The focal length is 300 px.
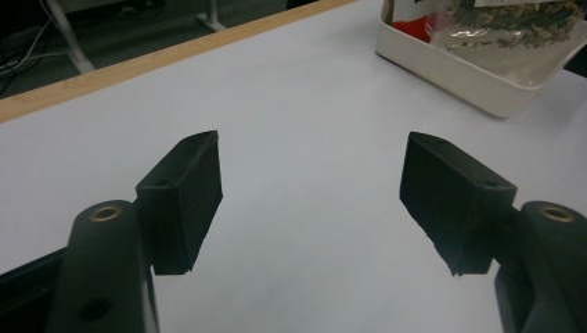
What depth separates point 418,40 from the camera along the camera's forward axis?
15.43 inches

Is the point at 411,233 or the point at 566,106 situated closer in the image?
the point at 411,233

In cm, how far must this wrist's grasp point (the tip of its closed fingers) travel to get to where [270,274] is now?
14.9

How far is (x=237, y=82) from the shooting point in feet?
1.264

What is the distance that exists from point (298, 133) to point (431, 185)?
0.246 m

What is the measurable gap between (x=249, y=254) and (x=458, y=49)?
39.2 cm

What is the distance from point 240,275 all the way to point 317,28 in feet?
1.405

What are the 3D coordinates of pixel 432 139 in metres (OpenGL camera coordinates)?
(0.046, 0.009, -0.099)

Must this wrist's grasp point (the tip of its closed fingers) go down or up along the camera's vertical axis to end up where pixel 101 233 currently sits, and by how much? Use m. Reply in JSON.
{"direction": "down", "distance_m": 0.019}

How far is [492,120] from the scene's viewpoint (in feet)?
1.238

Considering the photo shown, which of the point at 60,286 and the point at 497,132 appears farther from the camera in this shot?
the point at 497,132

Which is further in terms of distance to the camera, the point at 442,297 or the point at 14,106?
the point at 14,106

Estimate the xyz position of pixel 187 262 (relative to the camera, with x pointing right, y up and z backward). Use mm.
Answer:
(-28, -26, -80)

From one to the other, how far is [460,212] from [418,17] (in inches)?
16.24

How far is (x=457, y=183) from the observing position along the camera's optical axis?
0.263 ft

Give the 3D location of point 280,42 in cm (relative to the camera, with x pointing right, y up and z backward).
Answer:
(-2.0, 19.2, -46.3)

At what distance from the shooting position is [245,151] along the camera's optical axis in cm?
30.7

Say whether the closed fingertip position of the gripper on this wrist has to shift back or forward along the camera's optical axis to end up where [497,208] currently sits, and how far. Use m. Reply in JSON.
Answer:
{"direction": "back", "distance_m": 0.034}

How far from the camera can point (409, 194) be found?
10.4cm

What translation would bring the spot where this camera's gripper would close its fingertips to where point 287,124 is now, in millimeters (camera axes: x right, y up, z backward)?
(-12, 44, -232)

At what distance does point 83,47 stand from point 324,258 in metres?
1.869

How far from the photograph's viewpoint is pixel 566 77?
18.25 inches

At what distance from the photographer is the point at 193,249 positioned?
83 mm

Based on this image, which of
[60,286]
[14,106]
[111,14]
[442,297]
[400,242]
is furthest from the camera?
[111,14]

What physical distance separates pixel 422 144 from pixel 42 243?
0.274 m

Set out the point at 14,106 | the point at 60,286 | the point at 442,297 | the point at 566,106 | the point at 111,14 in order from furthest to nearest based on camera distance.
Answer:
the point at 111,14
the point at 566,106
the point at 14,106
the point at 442,297
the point at 60,286

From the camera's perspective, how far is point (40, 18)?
1.556 meters
